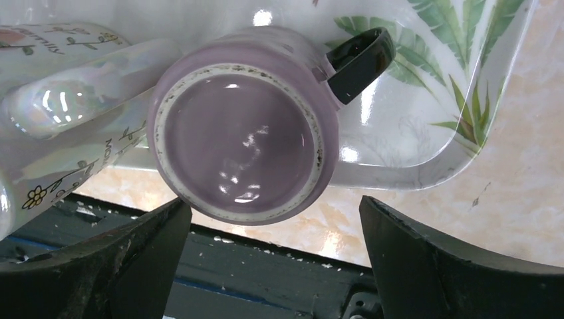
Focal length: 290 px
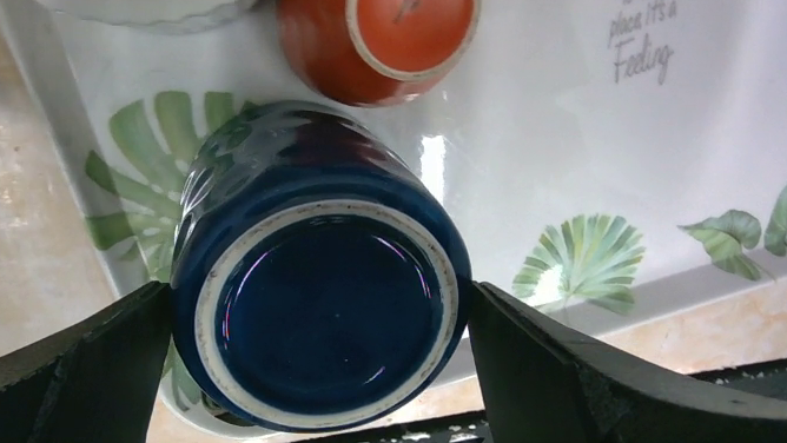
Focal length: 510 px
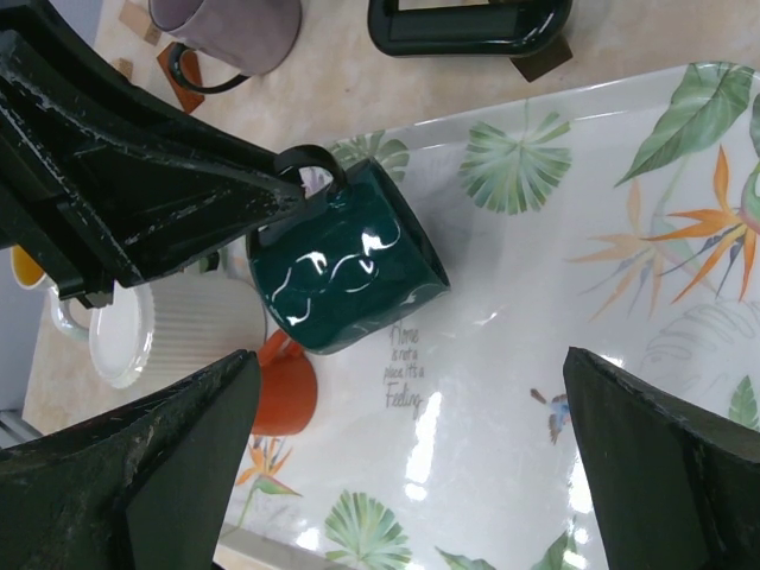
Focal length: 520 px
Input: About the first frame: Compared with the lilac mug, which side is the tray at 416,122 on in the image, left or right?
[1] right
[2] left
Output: 1
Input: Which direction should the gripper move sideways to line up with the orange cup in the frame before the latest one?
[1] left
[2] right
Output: 2
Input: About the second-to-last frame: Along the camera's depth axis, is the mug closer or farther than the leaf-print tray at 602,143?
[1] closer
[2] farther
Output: 1
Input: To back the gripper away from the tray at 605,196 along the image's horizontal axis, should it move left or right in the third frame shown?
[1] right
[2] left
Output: 2
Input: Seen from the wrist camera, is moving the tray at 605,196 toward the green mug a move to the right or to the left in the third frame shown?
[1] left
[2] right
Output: 1
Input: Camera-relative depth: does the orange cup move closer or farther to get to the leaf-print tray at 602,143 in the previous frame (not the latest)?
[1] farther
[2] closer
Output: 1
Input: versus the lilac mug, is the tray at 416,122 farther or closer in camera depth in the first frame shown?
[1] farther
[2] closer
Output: 1
